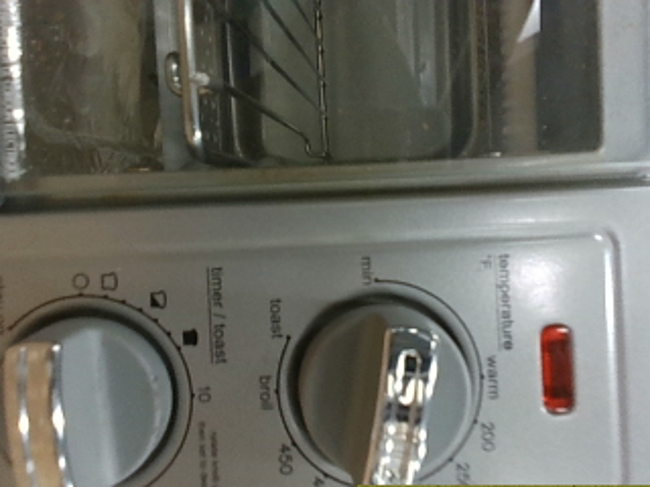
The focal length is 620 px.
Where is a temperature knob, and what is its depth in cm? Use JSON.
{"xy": [397, 390], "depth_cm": 10.9}
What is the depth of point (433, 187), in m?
0.14
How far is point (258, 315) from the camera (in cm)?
13.0
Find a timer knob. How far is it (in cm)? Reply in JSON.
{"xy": [76, 400], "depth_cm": 11.6}
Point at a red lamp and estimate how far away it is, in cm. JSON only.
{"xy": [553, 378], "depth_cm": 13.5}
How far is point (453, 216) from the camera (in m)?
0.13
